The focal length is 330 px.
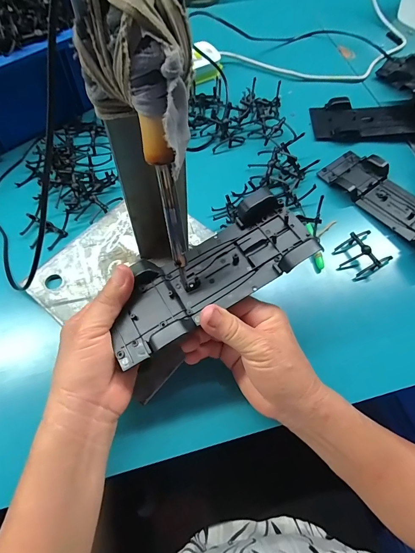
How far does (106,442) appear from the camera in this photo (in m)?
0.258

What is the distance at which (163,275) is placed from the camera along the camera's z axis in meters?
0.297

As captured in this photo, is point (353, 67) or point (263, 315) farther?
point (353, 67)

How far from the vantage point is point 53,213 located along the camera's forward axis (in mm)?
409

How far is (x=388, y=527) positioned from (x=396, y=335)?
18.7 cm

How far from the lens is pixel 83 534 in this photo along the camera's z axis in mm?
238

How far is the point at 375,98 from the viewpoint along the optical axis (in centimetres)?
52.6

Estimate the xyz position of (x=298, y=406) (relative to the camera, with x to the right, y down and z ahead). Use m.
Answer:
(0.074, 0.106, 0.269)

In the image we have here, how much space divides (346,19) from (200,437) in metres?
0.833

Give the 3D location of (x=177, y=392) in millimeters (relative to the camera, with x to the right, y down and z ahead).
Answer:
(-30, 115, 327)

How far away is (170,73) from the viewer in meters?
0.182

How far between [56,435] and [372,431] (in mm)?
250

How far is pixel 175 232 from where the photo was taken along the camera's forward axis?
25.0 centimetres

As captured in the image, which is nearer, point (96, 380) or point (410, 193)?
point (96, 380)

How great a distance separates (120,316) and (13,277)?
177mm

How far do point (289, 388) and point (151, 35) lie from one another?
9.96 inches

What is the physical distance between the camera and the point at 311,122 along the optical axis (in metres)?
0.505

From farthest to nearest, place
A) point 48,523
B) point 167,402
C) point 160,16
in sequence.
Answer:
point 167,402 → point 48,523 → point 160,16

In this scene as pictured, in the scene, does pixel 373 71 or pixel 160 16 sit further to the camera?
pixel 373 71

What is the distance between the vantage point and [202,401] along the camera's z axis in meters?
0.328

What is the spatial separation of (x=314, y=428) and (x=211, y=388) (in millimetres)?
103

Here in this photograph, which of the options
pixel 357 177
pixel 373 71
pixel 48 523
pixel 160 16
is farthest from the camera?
pixel 373 71

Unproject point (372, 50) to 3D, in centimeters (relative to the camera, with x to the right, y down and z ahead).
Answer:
(29.0, -39.7, 57.9)
